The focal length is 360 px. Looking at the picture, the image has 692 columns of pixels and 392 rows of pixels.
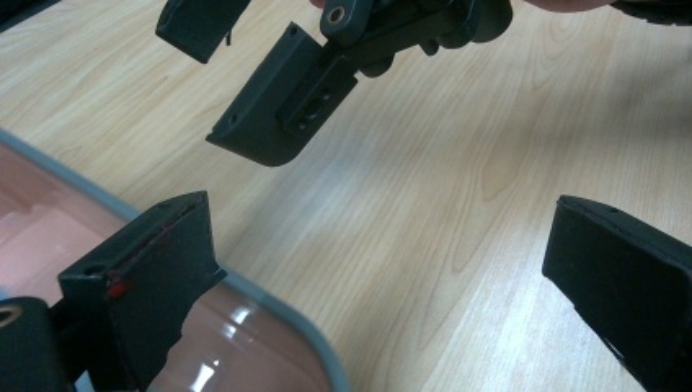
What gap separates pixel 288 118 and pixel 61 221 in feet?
0.716

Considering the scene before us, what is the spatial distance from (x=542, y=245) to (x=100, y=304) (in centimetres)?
23.1

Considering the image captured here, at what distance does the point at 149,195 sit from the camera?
0.243 metres

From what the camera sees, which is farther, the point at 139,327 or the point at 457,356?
the point at 457,356

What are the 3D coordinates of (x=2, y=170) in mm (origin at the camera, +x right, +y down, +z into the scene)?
(-201, -15, 206)

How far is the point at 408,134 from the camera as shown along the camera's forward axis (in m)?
0.270

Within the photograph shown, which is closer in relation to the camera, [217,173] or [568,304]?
[568,304]

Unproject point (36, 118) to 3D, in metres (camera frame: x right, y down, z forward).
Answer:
(-0.250, -0.063, 0.284)

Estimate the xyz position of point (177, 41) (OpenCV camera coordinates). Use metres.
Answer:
(-0.072, -0.065, 0.149)

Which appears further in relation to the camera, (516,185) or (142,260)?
(516,185)

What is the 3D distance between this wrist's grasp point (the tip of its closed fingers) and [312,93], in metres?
0.044

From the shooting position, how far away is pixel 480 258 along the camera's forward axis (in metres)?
0.215

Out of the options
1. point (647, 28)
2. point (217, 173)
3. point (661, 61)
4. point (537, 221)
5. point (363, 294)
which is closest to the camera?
point (363, 294)

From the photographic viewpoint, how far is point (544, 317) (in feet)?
0.644

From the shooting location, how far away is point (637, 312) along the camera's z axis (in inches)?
2.65

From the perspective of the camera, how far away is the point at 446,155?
25.9 centimetres

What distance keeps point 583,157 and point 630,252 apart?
0.746ft

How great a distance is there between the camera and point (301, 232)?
226 mm

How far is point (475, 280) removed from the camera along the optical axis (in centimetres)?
20.8

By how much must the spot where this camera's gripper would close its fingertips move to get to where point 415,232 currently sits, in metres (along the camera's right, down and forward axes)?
(0.034, 0.016, 0.112)

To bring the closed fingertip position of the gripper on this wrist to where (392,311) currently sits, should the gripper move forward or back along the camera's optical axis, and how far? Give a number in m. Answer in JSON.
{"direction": "forward", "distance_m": 0.085}

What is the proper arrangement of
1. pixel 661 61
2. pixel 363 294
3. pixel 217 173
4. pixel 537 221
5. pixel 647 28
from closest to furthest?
pixel 363 294
pixel 537 221
pixel 217 173
pixel 661 61
pixel 647 28

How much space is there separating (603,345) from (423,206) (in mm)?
123

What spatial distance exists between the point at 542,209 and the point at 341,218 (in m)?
0.133

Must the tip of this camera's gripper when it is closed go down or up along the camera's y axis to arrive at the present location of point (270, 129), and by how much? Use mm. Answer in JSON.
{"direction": "up", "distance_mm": 26}

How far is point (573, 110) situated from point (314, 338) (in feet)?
0.930

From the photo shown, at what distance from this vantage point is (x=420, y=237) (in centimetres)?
22.3
